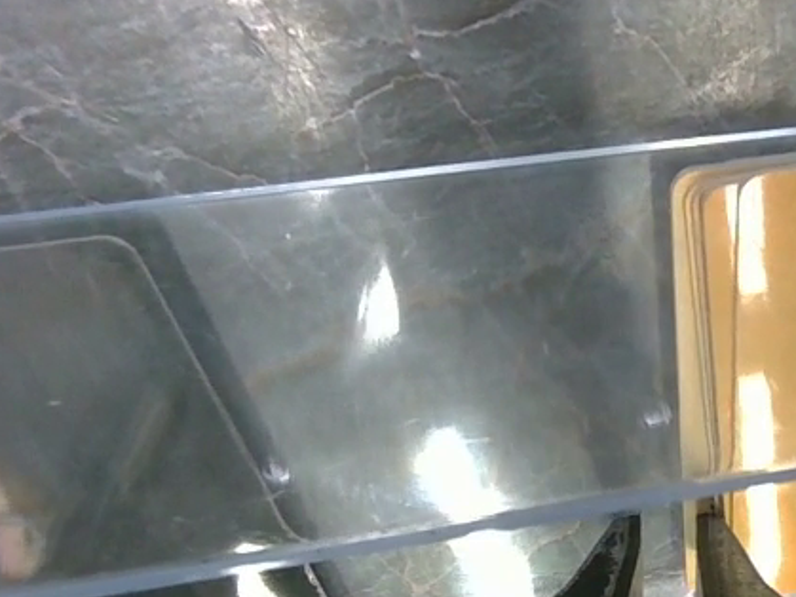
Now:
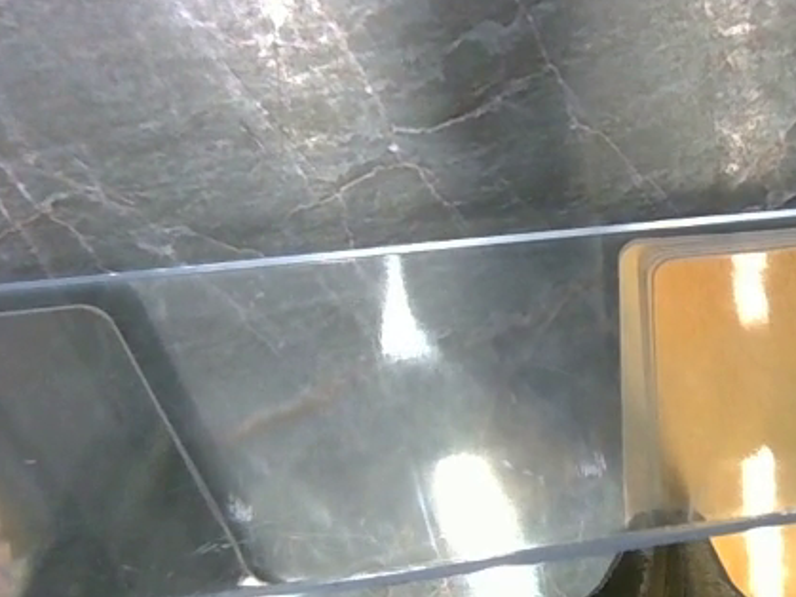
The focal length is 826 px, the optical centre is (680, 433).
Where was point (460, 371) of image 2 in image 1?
[487, 317]
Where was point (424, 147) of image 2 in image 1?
[449, 54]
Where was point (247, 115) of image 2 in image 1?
[246, 13]
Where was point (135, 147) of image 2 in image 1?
[118, 51]
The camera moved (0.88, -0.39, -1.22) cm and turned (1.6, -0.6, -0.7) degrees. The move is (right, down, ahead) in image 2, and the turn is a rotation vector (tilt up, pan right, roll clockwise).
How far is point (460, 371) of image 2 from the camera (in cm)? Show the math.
Same point in image 1: (487, 317)
Lens distortion: small
Corrected for the turn = (487, 317) rotated by (-1.6, 0.6, 0.7) degrees = (498, 338)
Parallax in x = 498 - 460 = 38 px
Pixels from centre = 498 - 680 = -182 px
Depth = (focal length * move right - pixels from centre * move ahead) / parallax = (826 * 0.88 - (-182) * (-1.22)) / 38 = (726.88 - 222.04) / 38 = 504.84 / 38 = 13.3 cm
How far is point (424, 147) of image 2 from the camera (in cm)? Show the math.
Same point in image 1: (449, 54)
Lens distortion: small
Corrected for the turn = (449, 54) rotated by (-1.6, 0.6, 0.7) degrees = (466, 80)
Parallax in y = 80 - 147 = -67 px
Pixels from centre = 80 - 433 = -353 px
Depth = (focal length * move down - pixels from centre * move ahead) / parallax = (826 * (-0.39) - (-353) * (-1.22)) / (-67) = (-322.14 - 430.66) / (-67) = -752.8 / (-67) = 11.2 cm
